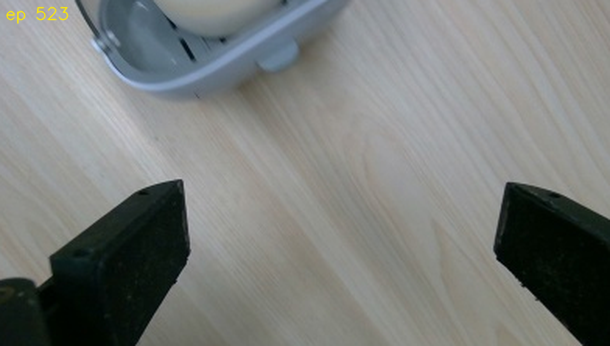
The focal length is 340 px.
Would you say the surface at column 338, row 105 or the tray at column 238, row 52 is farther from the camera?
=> The surface at column 338, row 105
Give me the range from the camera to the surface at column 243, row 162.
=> 206 millimetres
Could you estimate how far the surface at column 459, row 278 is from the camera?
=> 222 millimetres
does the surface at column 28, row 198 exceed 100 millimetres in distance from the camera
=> Yes
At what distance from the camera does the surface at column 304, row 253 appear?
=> 214 millimetres
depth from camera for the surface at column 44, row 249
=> 203 millimetres
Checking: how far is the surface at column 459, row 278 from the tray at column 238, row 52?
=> 195 millimetres
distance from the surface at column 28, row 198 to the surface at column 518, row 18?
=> 317 millimetres
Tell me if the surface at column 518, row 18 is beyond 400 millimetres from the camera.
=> No
